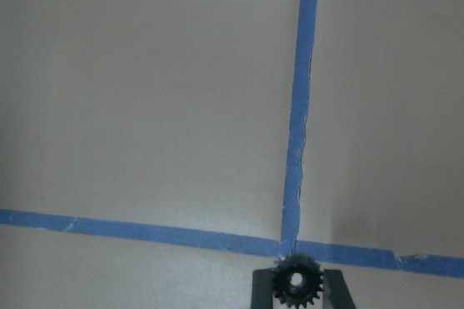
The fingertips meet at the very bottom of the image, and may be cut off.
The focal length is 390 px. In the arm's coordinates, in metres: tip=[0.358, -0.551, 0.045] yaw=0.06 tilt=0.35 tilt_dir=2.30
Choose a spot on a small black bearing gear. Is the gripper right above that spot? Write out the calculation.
Small black bearing gear: at (296, 280)
Where the gripper would land: (296, 294)
Gap right in the image: about -0.001 m
Gap up in the image: about 0.005 m
Image right, in the arm's axes = (cos(yaw), sin(yaw)) = (cos(0.06), sin(0.06)) = (0.998, 0.060)
Image up, in the arm's axes = (-sin(yaw), cos(yaw)) = (-0.060, 0.998)
Move = gap right * image right + gap up * image up = -0.001 * (0.998, 0.060) + 0.005 * (-0.060, 0.998) = (-0.001, 0.005) m
Target = tip + move = (0.358, -0.551) + (-0.001, 0.005) = (0.357, -0.546) m
Distance to move = sqrt((-0.001)^2 + 0.005^2) = 0.005 m
Lined up (within 0.02 m)? 0.005 < 0.02, so yes
